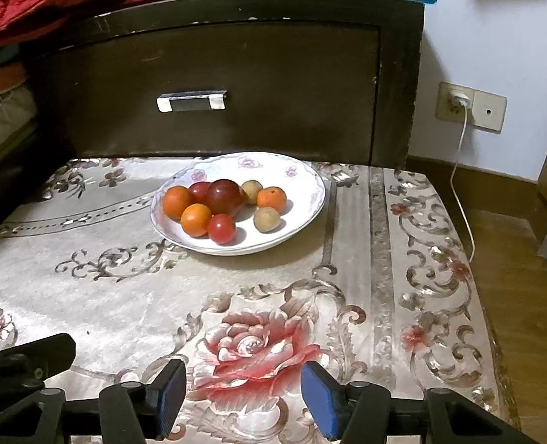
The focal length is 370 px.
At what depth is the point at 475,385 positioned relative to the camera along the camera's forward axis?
0.735ft

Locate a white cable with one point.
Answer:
(454, 186)

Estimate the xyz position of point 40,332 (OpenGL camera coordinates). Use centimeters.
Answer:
(-21.3, -9.5, -27.9)

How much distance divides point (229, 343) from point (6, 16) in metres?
0.483

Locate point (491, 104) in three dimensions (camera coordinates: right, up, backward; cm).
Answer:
(50.4, 29.0, -72.4)

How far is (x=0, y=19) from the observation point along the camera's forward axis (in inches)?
12.92

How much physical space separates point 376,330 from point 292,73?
30.2cm

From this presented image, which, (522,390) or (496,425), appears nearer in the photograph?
(496,425)

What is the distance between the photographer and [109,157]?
1.753ft

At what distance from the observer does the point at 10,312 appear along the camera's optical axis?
0.296 meters

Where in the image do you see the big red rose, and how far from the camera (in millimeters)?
(247, 355), 261 millimeters

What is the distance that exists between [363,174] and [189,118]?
0.773 ft

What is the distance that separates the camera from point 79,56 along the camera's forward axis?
43.2 cm

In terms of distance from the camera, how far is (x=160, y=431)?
0.082m

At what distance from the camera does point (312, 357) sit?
25.6cm

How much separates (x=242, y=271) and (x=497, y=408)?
0.247 metres

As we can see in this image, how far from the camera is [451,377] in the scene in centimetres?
23.2

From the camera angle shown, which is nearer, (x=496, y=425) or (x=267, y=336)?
(x=496, y=425)

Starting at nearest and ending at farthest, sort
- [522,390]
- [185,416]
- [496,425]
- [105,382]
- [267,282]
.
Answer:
[496,425]
[185,416]
[105,382]
[267,282]
[522,390]
